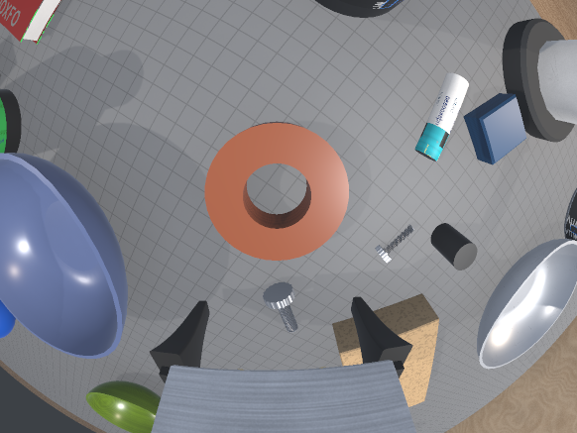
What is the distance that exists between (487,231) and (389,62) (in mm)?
138

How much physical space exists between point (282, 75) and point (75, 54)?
12.7 centimetres

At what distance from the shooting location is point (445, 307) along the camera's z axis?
184 millimetres

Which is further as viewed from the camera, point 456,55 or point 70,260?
point 70,260

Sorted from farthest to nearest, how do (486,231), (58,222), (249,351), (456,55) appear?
(249,351), (486,231), (58,222), (456,55)

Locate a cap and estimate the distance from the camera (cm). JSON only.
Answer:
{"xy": [453, 246], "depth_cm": 13.3}

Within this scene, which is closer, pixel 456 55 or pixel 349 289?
pixel 456 55

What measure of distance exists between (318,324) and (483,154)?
0.521 feet

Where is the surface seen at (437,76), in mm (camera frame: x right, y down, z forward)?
(85, -79, 119)

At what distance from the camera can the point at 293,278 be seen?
0.535 ft

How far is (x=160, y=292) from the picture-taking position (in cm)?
16.4

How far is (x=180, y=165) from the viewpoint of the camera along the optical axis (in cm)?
13.3

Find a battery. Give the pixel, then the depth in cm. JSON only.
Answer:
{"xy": [442, 116], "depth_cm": 11.6}

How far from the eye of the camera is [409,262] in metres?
0.164

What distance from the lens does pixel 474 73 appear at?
0.118 metres

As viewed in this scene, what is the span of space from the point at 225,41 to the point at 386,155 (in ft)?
0.339

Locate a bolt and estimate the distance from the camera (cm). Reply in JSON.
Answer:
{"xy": [280, 299], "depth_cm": 14.7}

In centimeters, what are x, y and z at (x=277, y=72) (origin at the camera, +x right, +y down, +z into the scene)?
(-0.5, -7.1, 11.8)

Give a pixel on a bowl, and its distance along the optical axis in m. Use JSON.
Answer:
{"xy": [49, 253], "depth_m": 0.142}

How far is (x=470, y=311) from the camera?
190mm

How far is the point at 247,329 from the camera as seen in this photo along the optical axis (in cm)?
17.9

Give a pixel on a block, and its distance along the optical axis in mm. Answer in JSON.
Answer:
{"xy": [496, 127], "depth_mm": 113}

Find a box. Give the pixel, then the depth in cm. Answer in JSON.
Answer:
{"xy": [411, 328], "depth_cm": 15.0}
